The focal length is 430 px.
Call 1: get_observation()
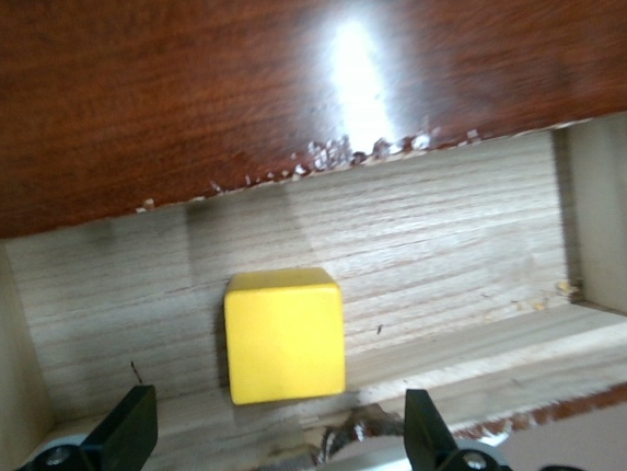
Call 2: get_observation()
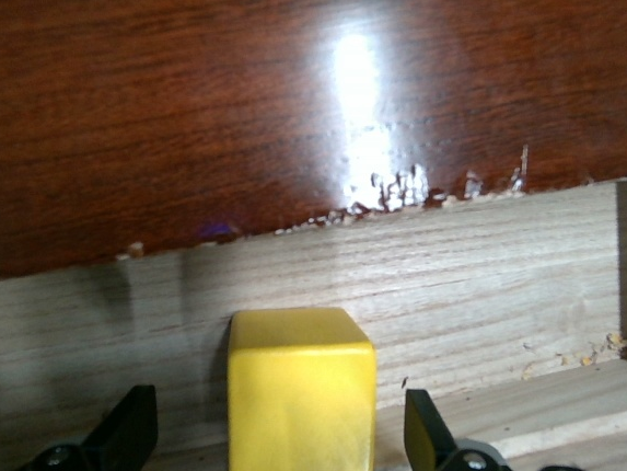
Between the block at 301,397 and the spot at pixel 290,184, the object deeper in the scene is the block at 301,397.
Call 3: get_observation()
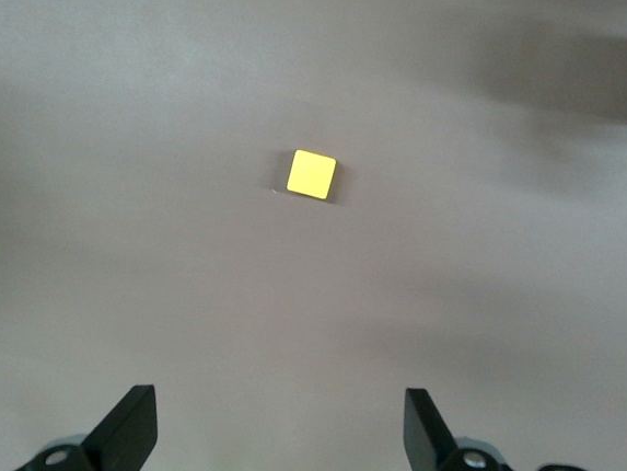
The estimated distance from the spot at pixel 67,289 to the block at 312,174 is 396 mm.
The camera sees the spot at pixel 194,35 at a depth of 532 mm.
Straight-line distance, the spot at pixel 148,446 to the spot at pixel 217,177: 453 mm.
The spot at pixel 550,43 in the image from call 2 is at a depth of 104 mm.
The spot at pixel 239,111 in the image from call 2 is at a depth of 93 mm.
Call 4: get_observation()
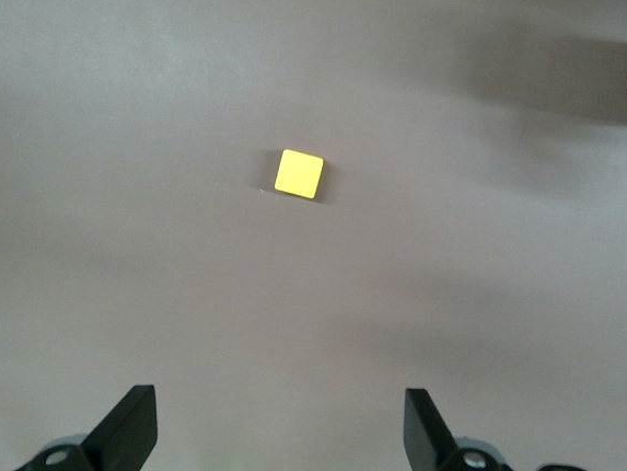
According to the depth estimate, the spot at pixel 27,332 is 609 mm from the camera.
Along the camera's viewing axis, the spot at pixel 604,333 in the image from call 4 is 596 mm out.
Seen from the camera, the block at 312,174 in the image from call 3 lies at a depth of 513 mm.
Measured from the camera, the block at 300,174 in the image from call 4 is 514 mm away.
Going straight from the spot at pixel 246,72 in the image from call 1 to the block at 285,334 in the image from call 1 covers 104 mm.
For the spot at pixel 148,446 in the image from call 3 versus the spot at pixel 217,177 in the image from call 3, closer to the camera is the spot at pixel 148,446 in the image from call 3.
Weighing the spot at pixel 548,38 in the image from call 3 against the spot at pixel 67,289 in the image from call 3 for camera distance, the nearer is the spot at pixel 548,38 in the image from call 3.
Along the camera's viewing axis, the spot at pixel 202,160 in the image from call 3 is 562 mm out.
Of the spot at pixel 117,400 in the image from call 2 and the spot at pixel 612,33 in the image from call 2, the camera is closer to the spot at pixel 612,33 in the image from call 2.
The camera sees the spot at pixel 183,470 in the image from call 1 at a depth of 170 mm.
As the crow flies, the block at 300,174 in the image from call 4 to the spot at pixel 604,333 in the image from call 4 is 487 mm.
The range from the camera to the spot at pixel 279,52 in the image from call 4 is 531 mm.
